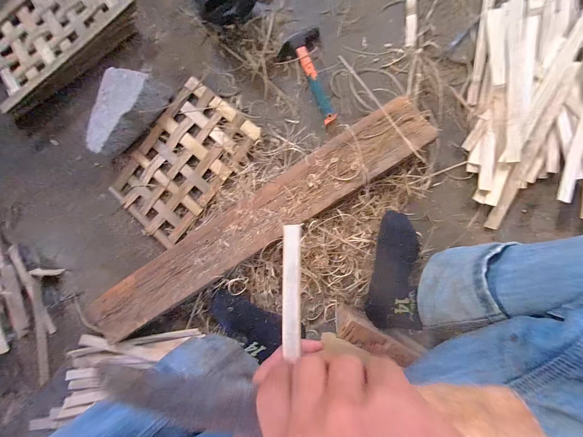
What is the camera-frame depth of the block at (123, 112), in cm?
59.0
